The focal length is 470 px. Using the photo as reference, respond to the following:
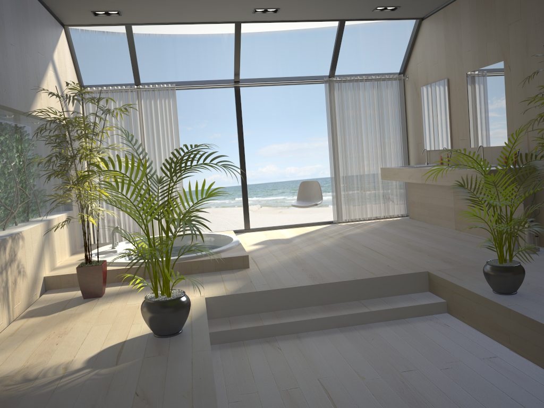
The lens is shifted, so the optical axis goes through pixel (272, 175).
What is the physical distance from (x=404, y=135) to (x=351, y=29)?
10.9 m

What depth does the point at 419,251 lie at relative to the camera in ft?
15.3

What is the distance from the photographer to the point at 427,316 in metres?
3.60

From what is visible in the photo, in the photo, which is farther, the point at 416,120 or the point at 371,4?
the point at 416,120

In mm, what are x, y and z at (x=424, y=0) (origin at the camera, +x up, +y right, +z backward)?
(2074, 1804, -5574)

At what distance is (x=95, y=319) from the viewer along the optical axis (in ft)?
10.6

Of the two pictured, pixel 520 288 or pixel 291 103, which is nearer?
pixel 520 288

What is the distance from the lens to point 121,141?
20.4ft

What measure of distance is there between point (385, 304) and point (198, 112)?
13.8 metres

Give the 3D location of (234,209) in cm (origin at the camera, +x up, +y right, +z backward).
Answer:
(-120, -137, -1692)

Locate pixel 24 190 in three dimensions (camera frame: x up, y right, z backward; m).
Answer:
(-0.12, -2.08, -3.95)

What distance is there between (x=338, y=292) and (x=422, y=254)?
1.21 m

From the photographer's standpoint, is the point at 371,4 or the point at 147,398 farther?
the point at 371,4

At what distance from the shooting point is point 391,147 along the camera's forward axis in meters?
6.89

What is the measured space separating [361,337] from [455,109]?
350 cm

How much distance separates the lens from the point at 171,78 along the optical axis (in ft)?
53.6

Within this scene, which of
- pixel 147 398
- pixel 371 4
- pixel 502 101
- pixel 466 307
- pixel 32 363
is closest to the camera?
pixel 147 398

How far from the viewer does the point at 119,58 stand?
15.6 m

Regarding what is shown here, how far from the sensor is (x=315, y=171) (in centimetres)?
1700

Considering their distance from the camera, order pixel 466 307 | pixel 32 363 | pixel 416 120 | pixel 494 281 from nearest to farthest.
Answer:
1. pixel 32 363
2. pixel 494 281
3. pixel 466 307
4. pixel 416 120

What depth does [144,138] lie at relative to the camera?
6247 mm

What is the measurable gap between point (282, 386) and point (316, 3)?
166 inches

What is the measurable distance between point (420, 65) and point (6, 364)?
19.1 ft
